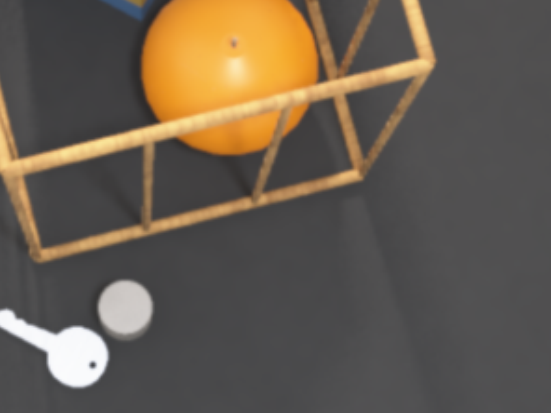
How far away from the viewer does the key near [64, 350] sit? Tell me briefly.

The key near [64, 350] sits about 0.863m away.

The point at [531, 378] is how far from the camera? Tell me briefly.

It's 0.881m away.

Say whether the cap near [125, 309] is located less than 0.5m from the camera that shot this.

no

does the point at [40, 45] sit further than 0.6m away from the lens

yes

